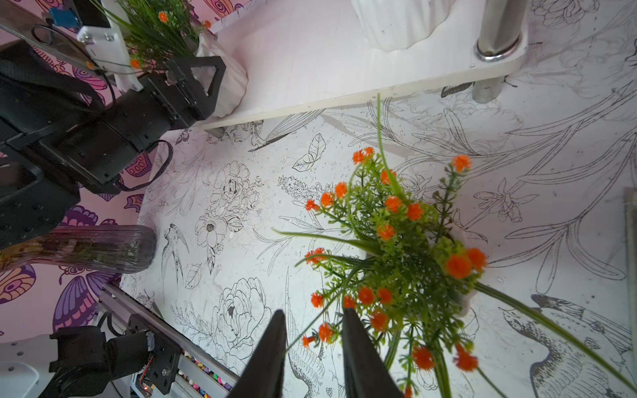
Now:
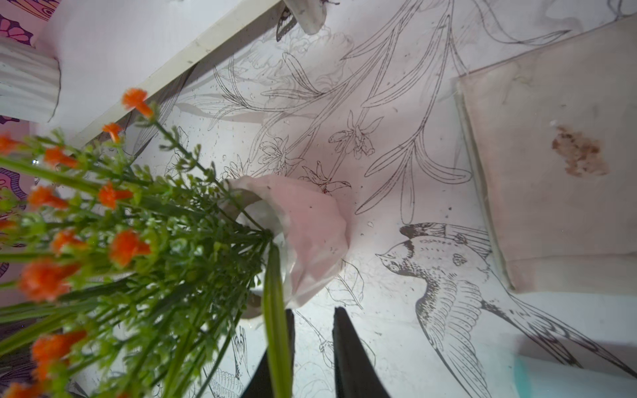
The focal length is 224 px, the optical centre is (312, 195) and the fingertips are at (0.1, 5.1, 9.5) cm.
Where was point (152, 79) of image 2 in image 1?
[336, 100]
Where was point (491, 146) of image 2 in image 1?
out of view
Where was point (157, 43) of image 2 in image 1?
[351, 75]
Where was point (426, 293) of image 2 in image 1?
[546, 360]
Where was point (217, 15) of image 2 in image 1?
[423, 74]
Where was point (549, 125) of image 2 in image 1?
out of view
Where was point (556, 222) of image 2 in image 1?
out of view
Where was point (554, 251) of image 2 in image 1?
out of view
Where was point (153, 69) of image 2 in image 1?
[341, 93]
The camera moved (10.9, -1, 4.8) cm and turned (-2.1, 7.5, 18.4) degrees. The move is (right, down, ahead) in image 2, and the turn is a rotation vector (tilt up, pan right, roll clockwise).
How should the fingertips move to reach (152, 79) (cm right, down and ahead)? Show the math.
In image 1: (336, 100)
Lens distortion: small
Corrected for the turn = (336, 100) rotated by (2.1, -7.5, -18.4) degrees = (274, 92)
Shift in x = 274 - 152 = 122 px
Pixels from centre = 274 - 312 = -38 px
Depth = (focal length * move right - pixels from centre * move ahead) / shift = (224 * 10.9 - (-38) * 4.8) / 122 = (2441.6 - (-182.4)) / 122 = 2624 / 122 = 21.5 cm
Right of the camera ≈ -15.4 cm
Down from the camera ≈ -10.3 cm
Offset = (right, down, depth) - fingertips = (-15.4, -10.3, 21.5) - (0.1, 5.1, 9.5) = (-15.5, -15.4, 12.0) cm
Would closing now pinch that exact spot? no
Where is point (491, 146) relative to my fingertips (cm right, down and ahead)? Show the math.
In image 1: out of view, so can't triangulate
Depth by eye ≈ 13.8 cm
Right of the camera ≈ 11.1 cm
Down from the camera ≈ -2.8 cm
Offset = (right, down, depth) - fingertips = (11.1, -2.8, 13.8) - (0.1, 5.1, 9.5) = (11.0, -7.9, 4.3) cm
Would closing now pinch that exact spot? no
